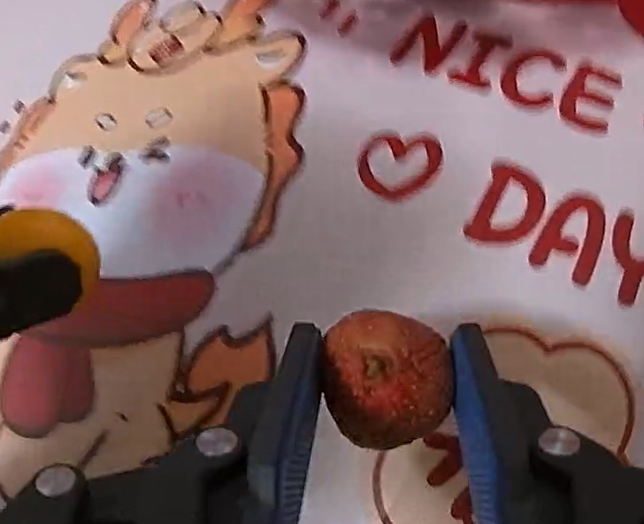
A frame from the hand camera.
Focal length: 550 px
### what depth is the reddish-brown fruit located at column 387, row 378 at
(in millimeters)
109 millimeters

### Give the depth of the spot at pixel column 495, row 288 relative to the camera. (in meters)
0.167 meters

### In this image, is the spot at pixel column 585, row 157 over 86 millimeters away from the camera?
Yes

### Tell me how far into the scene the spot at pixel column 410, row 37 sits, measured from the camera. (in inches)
8.3 inches

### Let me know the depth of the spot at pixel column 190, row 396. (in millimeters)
182 millimeters

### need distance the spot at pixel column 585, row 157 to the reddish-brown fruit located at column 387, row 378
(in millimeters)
118 millimeters

